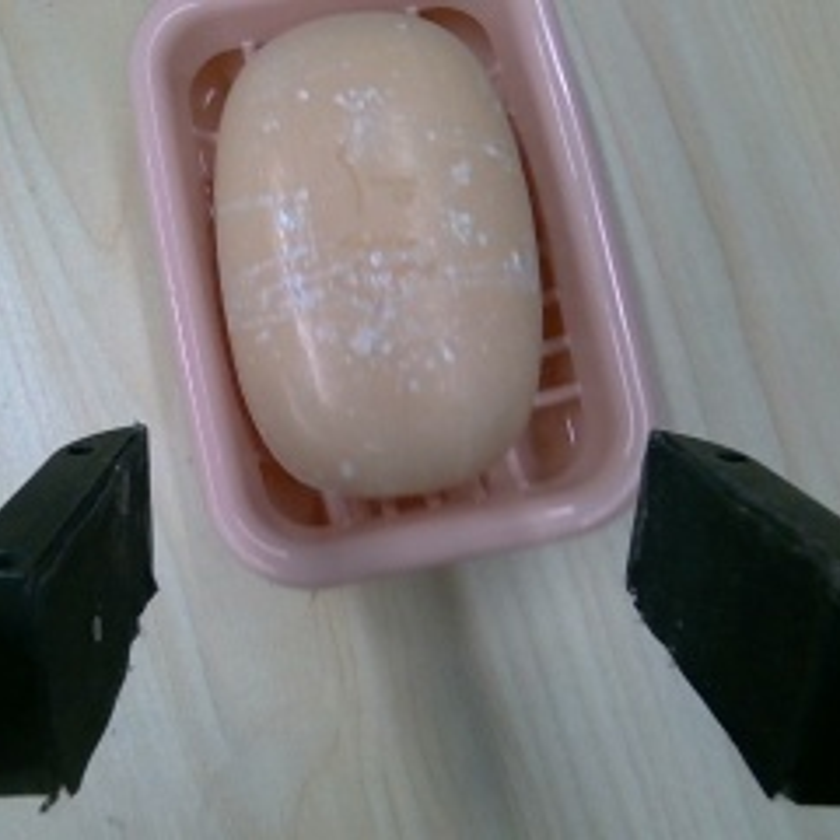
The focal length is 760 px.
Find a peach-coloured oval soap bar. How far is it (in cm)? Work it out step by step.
Location: (372, 197)
Edges: (223, 269), (533, 238)
Apparent span = √((533 − 223)² + (269 − 238)²) = 312 px
Physical span ≈ 5.6 cm
Distance = focal length × physical span / apparent span = 760 × 5.6 / 312 = 13.6 cm
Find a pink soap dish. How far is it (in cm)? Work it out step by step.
Location: (320, 540)
Edges: (173, 307), (610, 226)
Apparent span = √((610 − 173)² + (307 − 226)²) = 444 px
Physical span ≈ 8.4 cm
Distance = focal length × physical span / apparent span = 760 × 8.4 / 444 = 14.4 cm
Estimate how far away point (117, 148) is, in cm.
18.2
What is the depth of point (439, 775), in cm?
16.4
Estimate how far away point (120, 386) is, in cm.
17.6
